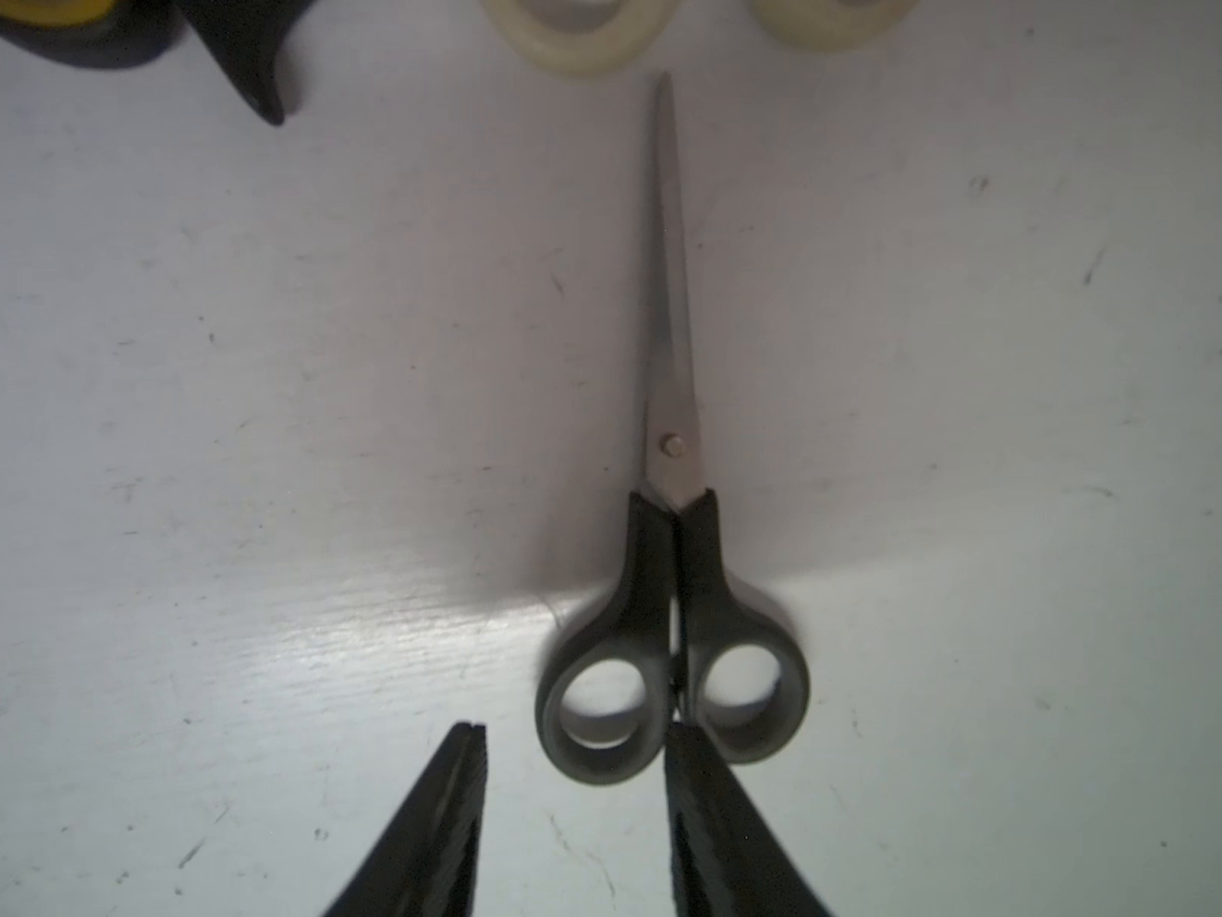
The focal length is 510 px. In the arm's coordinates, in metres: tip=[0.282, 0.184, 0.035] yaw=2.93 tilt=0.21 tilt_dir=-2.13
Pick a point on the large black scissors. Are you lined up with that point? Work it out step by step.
Large black scissors: pixel (674, 539)
Going straight down, the gripper lands at: (563, 676)
Error right in the picture ≈ 0.023 m
Error up in the picture ≈ 0.031 m
Picture right, in the arm's axes = (cos(yaw), sin(yaw)) = (cos(2.93), sin(2.93)) = (-0.978, 0.210)
Picture up, in the arm's axes = (-sin(yaw), cos(yaw)) = (-0.210, -0.978)
Move = error right × picture right + error up × picture up = 0.023 × (-0.978, 0.210) + 0.031 × (-0.210, -0.978) = (-0.029, -0.025) m
Target = tip + move = (0.282, 0.184) + (-0.029, -0.025) = (0.253, 0.159) m
Length of the move = √((-0.029)² + (-0.025)²) = 0.038 m
Lined up (within 0.02 m)? 0.038 ≥ 0.02, so no
